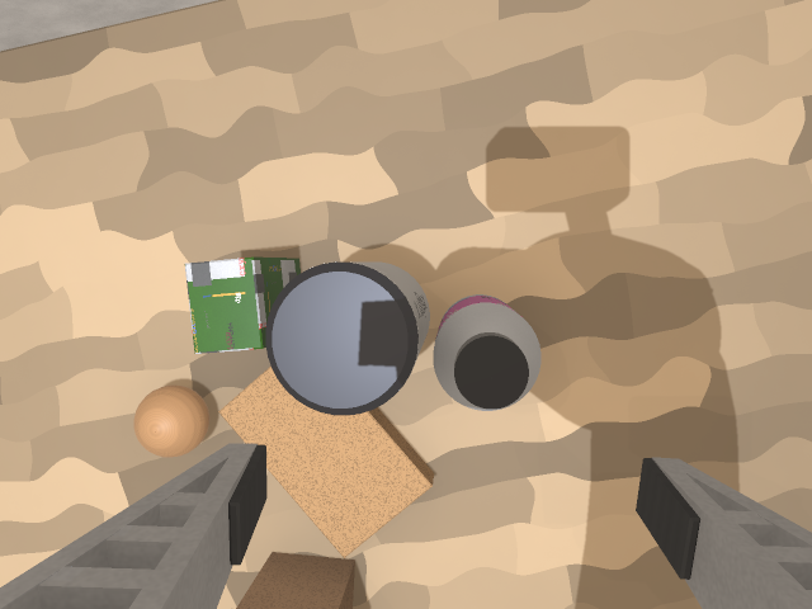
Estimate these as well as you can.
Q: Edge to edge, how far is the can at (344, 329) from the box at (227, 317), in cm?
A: 1.1
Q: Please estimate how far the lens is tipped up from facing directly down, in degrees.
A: 6
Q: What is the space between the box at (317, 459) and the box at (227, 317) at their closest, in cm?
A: 0.4
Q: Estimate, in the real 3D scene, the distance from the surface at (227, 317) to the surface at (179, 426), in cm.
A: 9.7
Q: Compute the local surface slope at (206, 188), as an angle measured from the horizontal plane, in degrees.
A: 0
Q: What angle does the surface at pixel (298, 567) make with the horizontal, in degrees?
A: 90
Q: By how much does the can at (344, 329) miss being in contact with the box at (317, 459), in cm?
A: 0.4
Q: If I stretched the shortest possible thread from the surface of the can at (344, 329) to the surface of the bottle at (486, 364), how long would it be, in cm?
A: 0.6
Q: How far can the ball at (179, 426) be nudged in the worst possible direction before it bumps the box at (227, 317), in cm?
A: 4.6
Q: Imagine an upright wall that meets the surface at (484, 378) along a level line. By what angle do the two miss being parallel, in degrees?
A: 90
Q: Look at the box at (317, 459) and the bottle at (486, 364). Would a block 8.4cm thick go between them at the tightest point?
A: Nope
